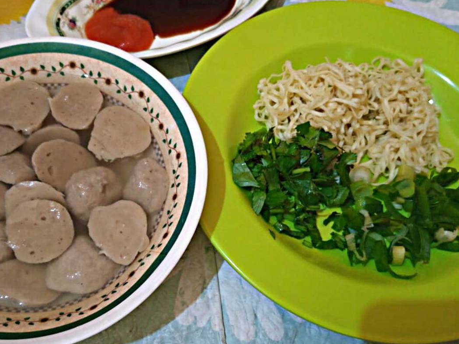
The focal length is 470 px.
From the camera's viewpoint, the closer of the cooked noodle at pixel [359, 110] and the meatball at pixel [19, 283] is the meatball.
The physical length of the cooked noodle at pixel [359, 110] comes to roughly 14.9 centimeters.
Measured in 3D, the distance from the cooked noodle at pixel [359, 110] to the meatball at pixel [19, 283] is 25.7 centimeters.
